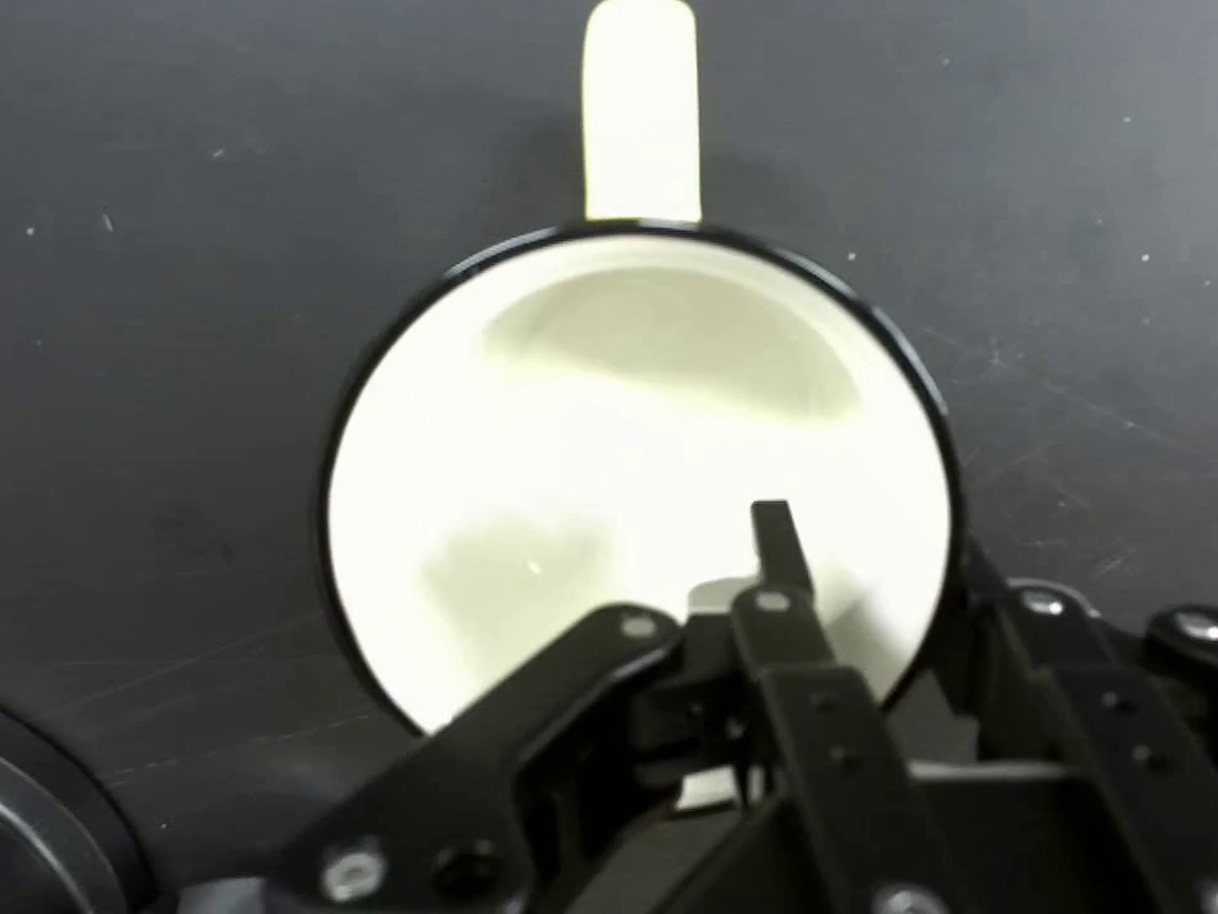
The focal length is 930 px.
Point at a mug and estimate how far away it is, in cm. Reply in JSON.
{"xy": [487, 448], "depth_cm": 15.5}
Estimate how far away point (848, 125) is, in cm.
20.0
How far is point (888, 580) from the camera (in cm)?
14.5
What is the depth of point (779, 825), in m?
0.087
